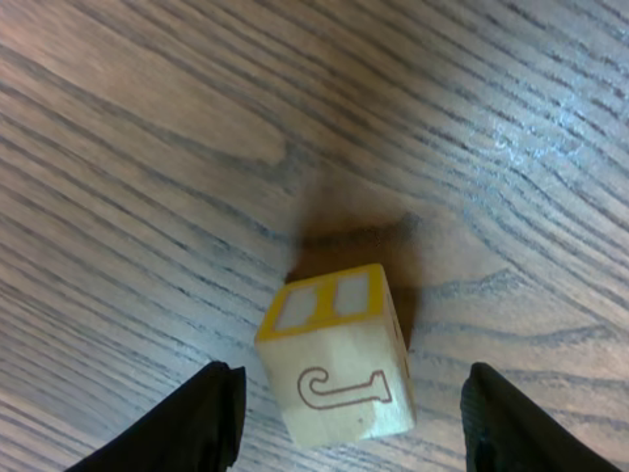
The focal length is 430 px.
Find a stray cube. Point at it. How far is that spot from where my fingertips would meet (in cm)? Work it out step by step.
Where the fingertips would meet: at (336, 387), depth ~ 9.5 cm
Stray cube: at (330, 345), depth ~ 9.1 cm
Ahead = object depth - fingertip depth = 9.1 - 9.5 = -0.4 cm
Right of the fingertips ~ -0.1 cm
Down from the fingertips ~ -1.1 cm
Distance = sqrt(ahead**2 + right**2 + down**2) = sqrt((-0.4)**2 + (-0.1)**2 + (-1.1)**2) = 1.2 cm
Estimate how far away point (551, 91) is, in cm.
10.0
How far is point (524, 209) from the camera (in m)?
0.11
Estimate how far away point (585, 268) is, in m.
0.11
